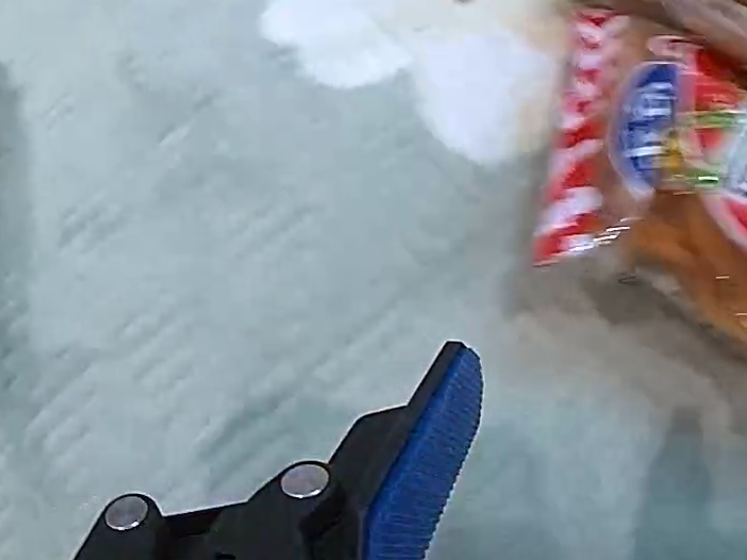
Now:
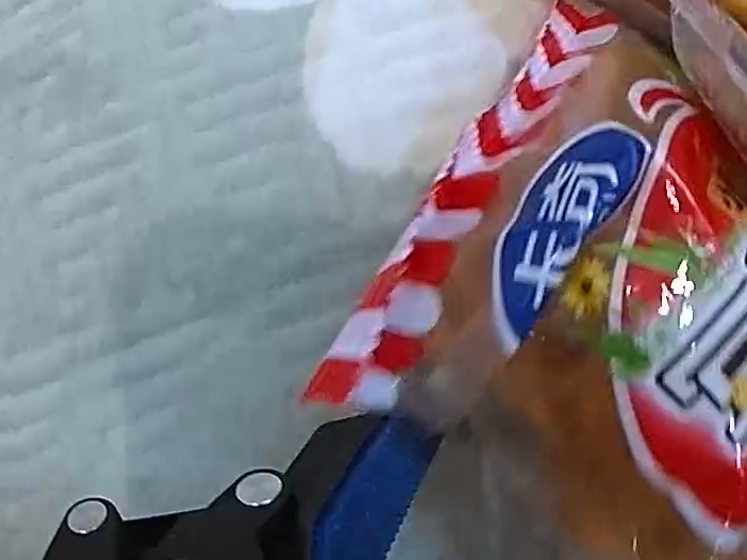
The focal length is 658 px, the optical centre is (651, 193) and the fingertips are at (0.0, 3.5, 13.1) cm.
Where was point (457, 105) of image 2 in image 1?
[536, 102]
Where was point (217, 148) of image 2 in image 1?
[378, 181]
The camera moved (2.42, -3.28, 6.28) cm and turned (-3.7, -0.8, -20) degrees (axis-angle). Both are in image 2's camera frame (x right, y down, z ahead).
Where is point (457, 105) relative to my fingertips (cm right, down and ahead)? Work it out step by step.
Same point in image 1: (536, 102)
Lens distortion: small
Corrected for the turn = (536, 102) rotated by (3.7, 0.8, 20) degrees = (590, 27)
Shift in x = 590 - 457 = 133 px
Pixels from centre = 590 - 651 = -61 px
Depth = (focal length * move right - pixels from centre * move ahead) / shift = (658 * 2.42 - (-61) * 6.28) / 133 = (1592.36 - (-383.08)) / 133 = 1975.44 / 133 = 14.9 cm
Right of the camera = (x - centre x) * depth / focal length = (457 - 651) * 14.9 / 658 = -4.4 cm
Down from the camera = (y - centre y) * depth / focal length = (105 - 193) * 14.9 / 658 = -2.0 cm
From the fingertips = (right, down, depth) - fingertips = (-4.4, -2.0, 14.9) - (0.0, 3.5, 13.1) = (-4.4, -5.5, 1.8) cm
Would the fingertips close on that exact spot? no
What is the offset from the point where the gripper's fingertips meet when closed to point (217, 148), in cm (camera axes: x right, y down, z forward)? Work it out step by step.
Same point in image 1: (378, 181)
Lens distortion: too large to triangulate
Estimated depth ≈ 12.0 cm
Right of the camera ≈ -9.4 cm
Down from the camera ≈ -1.0 cm
From the fingertips = (right, down, depth) - fingertips = (-9.4, -1.0, 12.0) - (0.0, 3.5, 13.1) = (-9.4, -4.5, -1.1) cm
Would the fingertips close on that exact spot? no
